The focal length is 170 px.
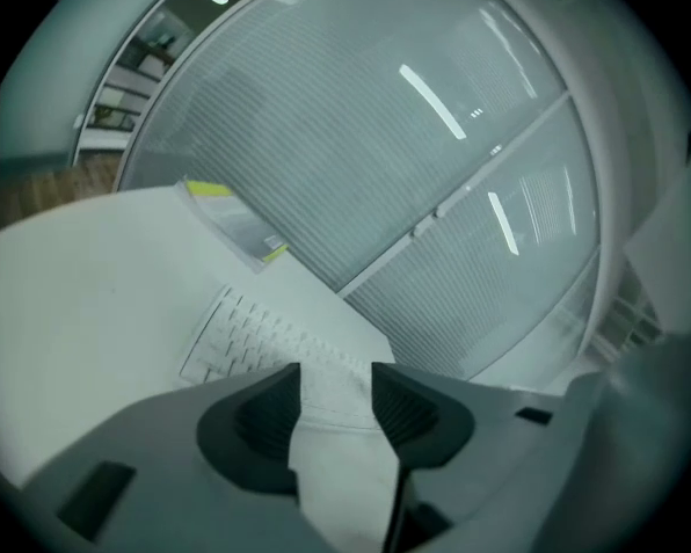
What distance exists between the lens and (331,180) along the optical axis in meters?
0.464

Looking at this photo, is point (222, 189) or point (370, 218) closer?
point (222, 189)

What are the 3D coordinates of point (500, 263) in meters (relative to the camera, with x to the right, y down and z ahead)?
(0.644, -0.055, 0.594)

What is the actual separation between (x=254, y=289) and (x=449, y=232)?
23.43 inches

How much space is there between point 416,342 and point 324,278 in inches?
20.16

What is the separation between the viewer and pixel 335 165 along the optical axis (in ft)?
1.465

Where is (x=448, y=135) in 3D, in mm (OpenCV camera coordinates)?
(316, -434, 408)

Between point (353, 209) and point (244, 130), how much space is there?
406 millimetres

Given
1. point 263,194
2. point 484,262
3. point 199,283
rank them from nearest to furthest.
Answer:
point 199,283 → point 263,194 → point 484,262

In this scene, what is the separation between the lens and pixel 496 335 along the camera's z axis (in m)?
0.777

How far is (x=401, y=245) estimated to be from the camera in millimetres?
535

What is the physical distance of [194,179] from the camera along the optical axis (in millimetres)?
411

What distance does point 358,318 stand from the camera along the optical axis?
561 mm

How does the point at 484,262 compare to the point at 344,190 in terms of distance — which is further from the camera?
the point at 484,262

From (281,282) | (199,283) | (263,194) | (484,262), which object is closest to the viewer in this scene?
(199,283)

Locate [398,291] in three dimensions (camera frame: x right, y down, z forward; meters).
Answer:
(0.191, 0.054, 0.619)

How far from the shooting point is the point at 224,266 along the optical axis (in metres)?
0.258

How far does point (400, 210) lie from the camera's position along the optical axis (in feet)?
1.676

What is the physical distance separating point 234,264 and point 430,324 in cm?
73.3

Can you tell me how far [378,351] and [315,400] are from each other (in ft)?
1.096

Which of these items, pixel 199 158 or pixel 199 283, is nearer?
pixel 199 283

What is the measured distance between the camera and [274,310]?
29.1 cm

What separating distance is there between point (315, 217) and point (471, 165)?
53.6cm
